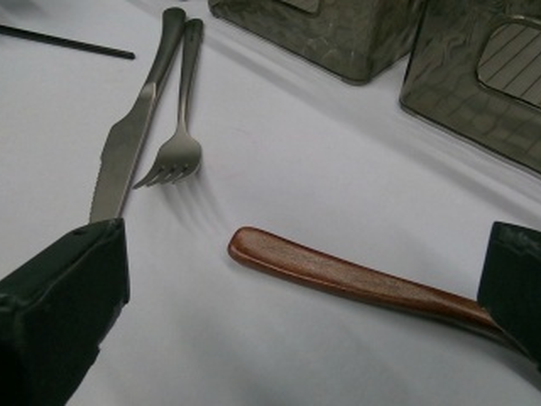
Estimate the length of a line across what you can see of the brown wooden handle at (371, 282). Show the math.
Real span ≈ 1.2 cm
Edges: (365, 302), (375, 271)
Apparent span = sqrt((375 - 365)^2 + (302 - 271)^2) = 33 px
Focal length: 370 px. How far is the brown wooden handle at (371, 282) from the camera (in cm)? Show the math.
Depth = focal length * real span / apparent span = 370 * 1.2 / 33 = 13.5 cm
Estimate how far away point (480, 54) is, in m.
0.16
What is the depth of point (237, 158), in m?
0.19
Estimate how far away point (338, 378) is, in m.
0.12
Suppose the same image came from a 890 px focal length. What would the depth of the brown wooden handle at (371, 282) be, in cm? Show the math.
Depth = focal length * real span / apparent span = 890 * 1.2 / 33 = 32.4 cm
